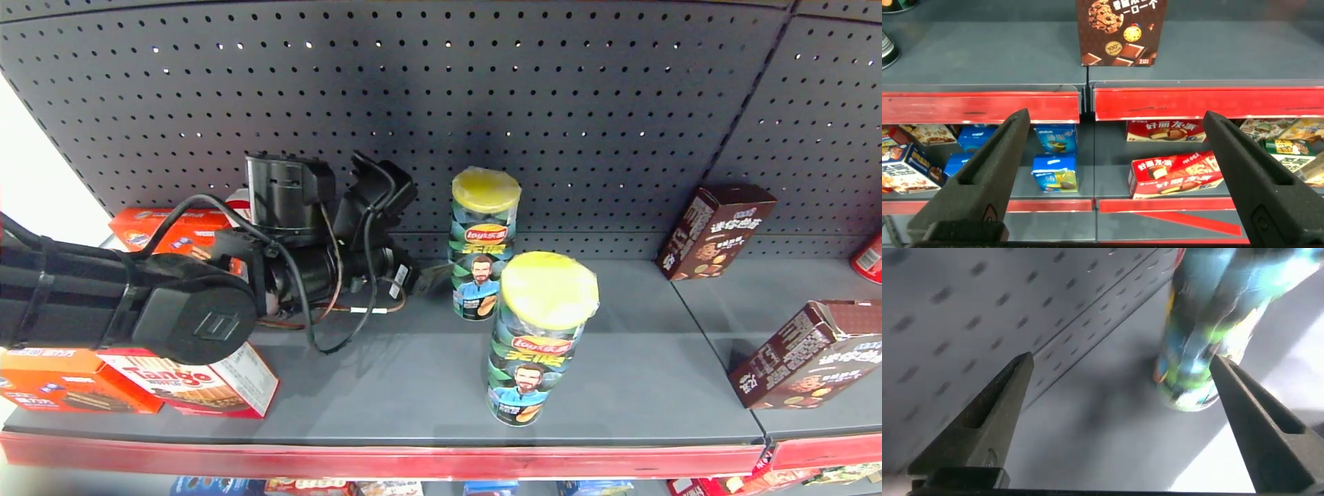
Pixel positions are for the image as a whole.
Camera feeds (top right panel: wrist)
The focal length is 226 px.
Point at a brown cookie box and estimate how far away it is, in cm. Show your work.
Location: (1119, 31)
Endpoints: (1079, 33), (1160, 33)
Span in the image = 1160 − 1079 = 81 px
Physical span ≈ 9.6 cm
Depth = focal length × physical span / span in the image = 226 × 9.6 / 81 = 26.8 cm
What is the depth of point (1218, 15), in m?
0.383
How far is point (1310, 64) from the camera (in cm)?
31.0
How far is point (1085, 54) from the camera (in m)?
0.281
